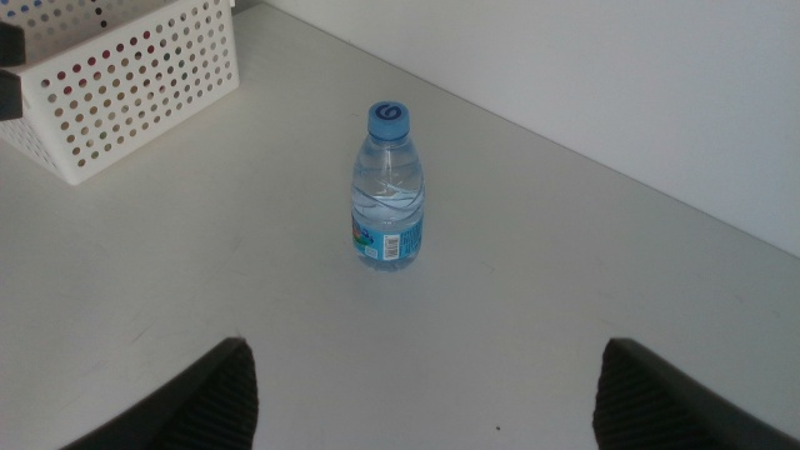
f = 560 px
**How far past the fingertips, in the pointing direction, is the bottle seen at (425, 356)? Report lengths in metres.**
0.309

